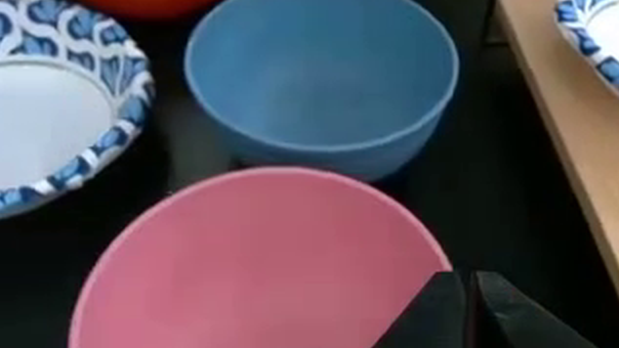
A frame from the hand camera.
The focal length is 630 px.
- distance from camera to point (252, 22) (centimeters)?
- about 40.9 centimeters
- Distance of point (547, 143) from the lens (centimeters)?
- about 40.7 centimeters
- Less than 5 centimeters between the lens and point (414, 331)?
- nope
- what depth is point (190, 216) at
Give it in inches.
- about 11.7 inches
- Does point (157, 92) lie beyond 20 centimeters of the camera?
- yep
